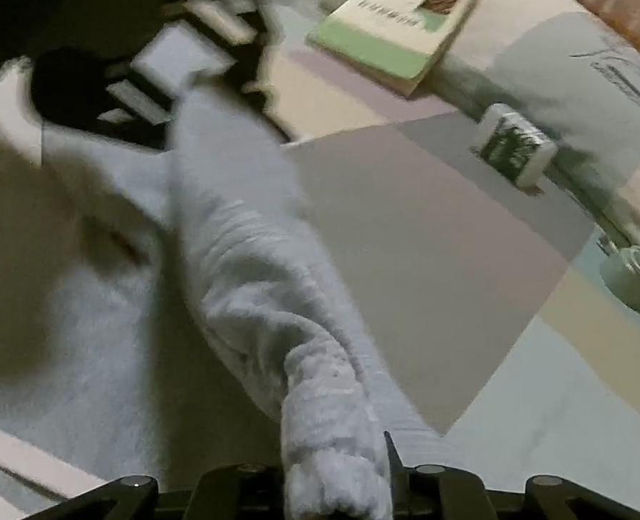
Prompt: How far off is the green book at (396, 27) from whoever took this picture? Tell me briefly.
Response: That's 66.9 cm.

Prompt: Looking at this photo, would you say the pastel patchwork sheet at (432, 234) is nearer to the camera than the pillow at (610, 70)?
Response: Yes

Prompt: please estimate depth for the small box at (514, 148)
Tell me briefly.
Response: 54.4 cm or so.

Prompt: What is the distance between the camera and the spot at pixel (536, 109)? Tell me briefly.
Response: About 61.6 cm from the camera.

